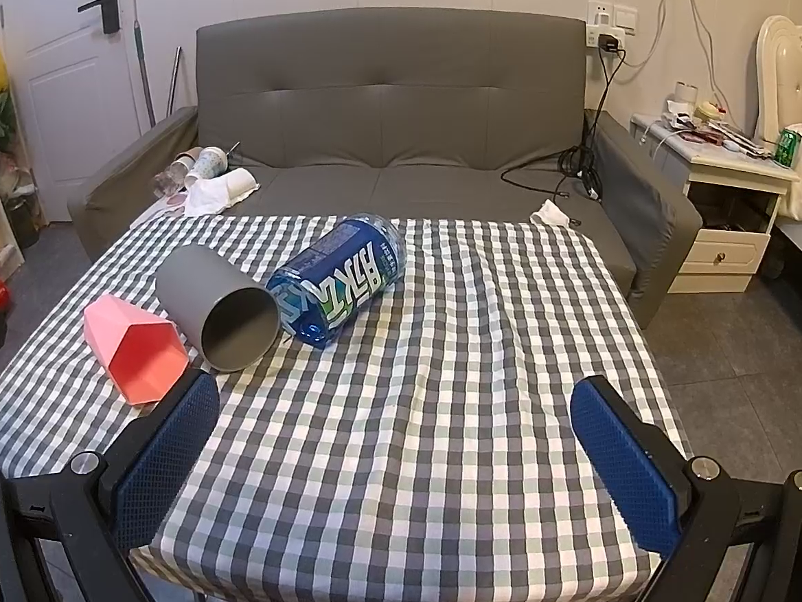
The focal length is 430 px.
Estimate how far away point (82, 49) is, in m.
1.178
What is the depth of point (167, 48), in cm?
118.6
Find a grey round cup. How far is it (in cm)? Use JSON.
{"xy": [215, 304], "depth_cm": 26.7}
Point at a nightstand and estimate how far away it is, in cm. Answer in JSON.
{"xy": [726, 173], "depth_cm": 87.6}
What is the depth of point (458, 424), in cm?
26.5
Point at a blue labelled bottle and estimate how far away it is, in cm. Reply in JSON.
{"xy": [322, 288], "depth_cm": 29.6}
